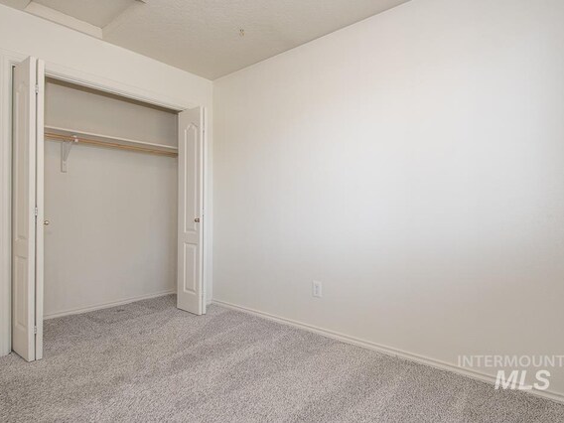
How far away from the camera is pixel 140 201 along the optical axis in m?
4.06

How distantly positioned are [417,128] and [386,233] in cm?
80

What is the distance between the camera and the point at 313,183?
306 cm

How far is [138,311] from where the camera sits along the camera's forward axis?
358 cm

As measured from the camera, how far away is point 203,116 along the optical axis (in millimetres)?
3517

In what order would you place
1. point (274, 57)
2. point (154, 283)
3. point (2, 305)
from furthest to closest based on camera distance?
point (154, 283) → point (274, 57) → point (2, 305)

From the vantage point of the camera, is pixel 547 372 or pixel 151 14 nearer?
pixel 547 372

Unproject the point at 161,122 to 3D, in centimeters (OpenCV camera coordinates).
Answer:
(-151, -111, 424)

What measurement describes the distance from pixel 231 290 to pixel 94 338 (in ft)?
4.55

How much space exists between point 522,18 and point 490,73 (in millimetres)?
336

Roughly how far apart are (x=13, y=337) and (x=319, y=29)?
3.41 metres

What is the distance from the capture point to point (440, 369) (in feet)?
7.63

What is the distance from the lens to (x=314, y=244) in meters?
3.06

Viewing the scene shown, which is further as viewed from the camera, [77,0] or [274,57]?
[274,57]

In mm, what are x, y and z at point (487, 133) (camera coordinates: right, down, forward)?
(1297, -494, 2182)

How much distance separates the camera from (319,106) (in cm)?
301

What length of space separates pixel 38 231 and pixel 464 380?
3016 millimetres

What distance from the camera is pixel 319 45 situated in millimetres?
3011

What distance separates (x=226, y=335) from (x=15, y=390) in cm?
145

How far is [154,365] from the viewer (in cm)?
234

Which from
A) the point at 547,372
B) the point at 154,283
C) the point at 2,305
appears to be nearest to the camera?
the point at 547,372

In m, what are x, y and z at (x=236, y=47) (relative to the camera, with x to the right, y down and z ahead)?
(-0.42, -1.54, 3.19)
